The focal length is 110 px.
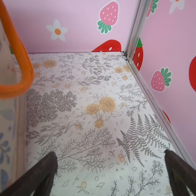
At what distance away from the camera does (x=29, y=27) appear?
1.172 ft

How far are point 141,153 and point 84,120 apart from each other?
0.141 meters

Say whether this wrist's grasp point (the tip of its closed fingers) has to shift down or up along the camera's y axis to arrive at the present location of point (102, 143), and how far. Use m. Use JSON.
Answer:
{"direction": "down", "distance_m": 0.040}

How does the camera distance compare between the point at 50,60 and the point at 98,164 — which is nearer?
the point at 98,164

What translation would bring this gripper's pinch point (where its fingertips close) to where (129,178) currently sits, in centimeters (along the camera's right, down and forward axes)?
(4.9, 9.2, 10.7)

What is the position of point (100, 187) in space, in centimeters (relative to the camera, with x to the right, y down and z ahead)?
(0.6, 14.5, 19.3)

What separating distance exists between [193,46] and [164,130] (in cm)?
19.4

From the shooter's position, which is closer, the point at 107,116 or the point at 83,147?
the point at 83,147

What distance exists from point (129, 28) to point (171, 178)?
46.1 centimetres

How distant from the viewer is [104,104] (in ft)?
0.952

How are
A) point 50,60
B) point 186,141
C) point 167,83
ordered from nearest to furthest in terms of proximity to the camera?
point 186,141, point 167,83, point 50,60

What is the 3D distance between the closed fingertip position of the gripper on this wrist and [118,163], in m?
0.142

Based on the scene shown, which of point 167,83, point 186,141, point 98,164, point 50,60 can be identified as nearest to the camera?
point 98,164

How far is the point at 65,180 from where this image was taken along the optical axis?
0.649ft

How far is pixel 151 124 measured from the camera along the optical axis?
265 millimetres

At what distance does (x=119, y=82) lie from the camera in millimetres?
340

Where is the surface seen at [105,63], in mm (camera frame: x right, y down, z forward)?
(30, -115, 390)

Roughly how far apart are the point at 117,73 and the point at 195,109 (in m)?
0.232

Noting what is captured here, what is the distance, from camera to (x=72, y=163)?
212 mm

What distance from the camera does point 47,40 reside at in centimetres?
39.4

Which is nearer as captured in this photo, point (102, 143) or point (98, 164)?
point (98, 164)

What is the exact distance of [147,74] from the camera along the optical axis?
393mm

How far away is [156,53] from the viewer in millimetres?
334

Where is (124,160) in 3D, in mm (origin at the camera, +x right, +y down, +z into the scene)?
(55, 118, 218)

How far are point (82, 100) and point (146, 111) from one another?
0.174 meters

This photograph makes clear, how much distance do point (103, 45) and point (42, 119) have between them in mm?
339

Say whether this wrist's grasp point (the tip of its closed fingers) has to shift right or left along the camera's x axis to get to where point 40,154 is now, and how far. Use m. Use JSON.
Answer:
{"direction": "left", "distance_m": 0.116}
